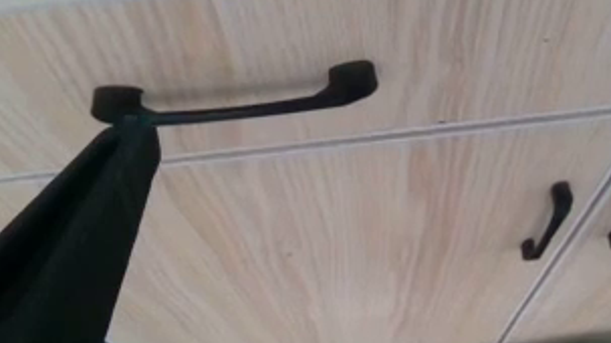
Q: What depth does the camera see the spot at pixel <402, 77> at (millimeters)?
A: 317
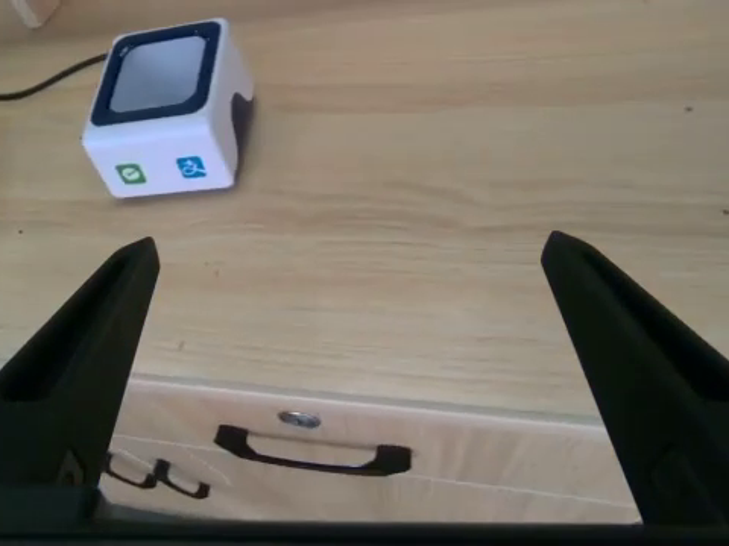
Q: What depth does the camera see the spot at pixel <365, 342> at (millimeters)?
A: 284
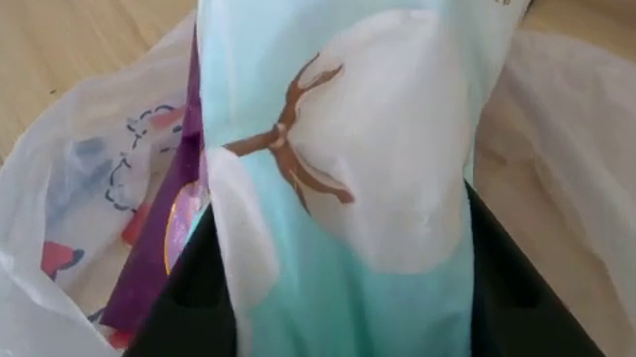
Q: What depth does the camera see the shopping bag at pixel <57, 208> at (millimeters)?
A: 196
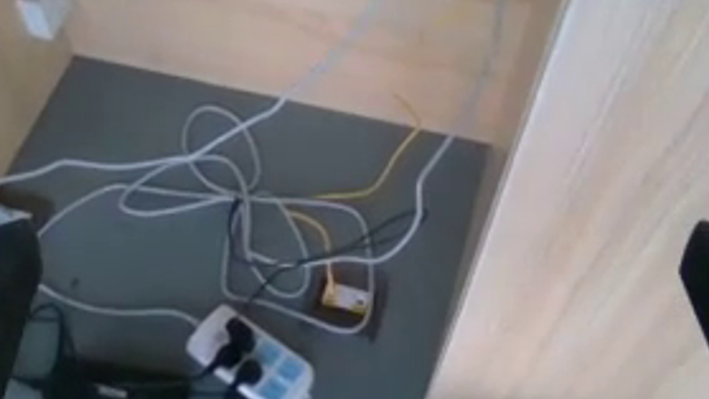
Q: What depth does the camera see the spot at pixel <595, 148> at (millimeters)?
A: 578
